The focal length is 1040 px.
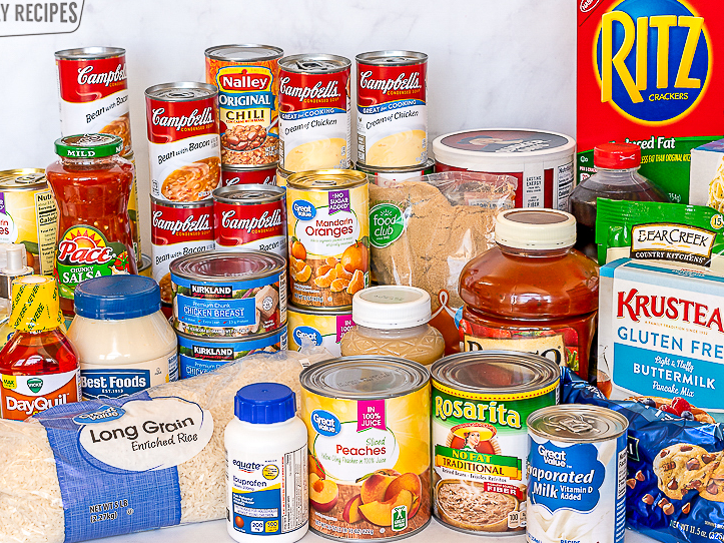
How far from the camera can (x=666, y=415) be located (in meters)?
1.15

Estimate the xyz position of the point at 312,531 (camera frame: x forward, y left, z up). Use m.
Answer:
(1.18, 0.06, -0.29)

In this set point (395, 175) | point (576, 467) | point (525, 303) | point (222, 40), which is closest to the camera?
point (576, 467)

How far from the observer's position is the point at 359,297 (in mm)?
1329

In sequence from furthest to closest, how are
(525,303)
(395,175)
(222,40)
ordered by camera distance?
(222,40) > (395,175) > (525,303)

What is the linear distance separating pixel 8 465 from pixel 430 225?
2.08ft

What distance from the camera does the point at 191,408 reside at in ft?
4.00

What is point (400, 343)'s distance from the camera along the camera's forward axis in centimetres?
129

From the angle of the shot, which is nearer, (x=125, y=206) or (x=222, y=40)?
(x=125, y=206)

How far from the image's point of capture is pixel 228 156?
1.56 metres

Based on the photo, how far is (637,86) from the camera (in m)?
1.48

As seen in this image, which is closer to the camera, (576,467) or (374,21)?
(576,467)

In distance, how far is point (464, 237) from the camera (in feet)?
4.75

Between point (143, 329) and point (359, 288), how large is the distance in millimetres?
291

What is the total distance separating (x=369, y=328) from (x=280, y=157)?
1.17ft

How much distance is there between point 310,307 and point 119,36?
65 cm

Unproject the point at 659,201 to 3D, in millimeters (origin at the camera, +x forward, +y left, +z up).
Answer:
(1395, -404, 95)

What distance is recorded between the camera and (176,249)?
4.99 ft

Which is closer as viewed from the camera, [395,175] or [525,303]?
[525,303]

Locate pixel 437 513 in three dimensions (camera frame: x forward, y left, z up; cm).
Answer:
(119, -9, -28)

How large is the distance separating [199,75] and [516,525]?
39.3 inches

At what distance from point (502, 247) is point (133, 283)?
0.48m

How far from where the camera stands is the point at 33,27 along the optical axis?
5.60 feet
